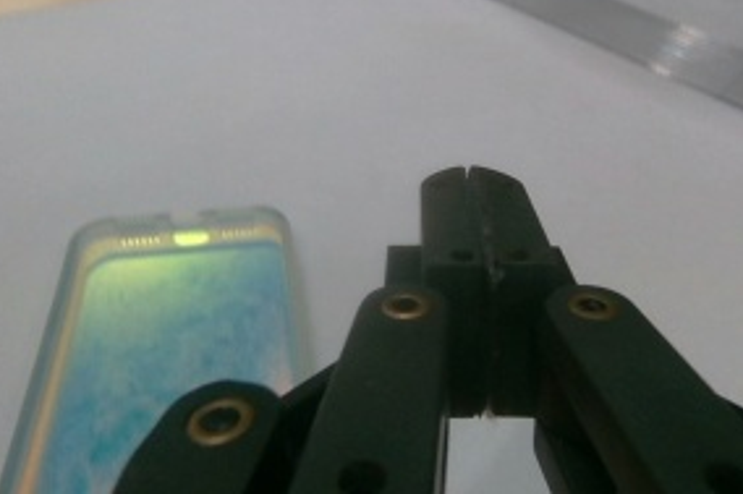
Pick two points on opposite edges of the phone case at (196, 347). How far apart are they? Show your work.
Real span: about 7.9 cm
Opposite edges: (37, 361), (300, 339)
Span in pixels = sqrt((300 - 37)^2 + (361 - 339)^2) = 264 px
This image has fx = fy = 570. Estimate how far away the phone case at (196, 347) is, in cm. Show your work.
Distance from the camera = focal length * real span / span in pixels = 570 * 7.9 / 264 = 17.1 cm
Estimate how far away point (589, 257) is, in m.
0.235
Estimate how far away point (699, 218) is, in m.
0.265
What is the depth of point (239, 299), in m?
0.197
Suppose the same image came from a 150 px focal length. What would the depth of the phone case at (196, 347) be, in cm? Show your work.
Distance from the camera = focal length * real span / span in pixels = 150 * 7.9 / 264 = 4.5 cm
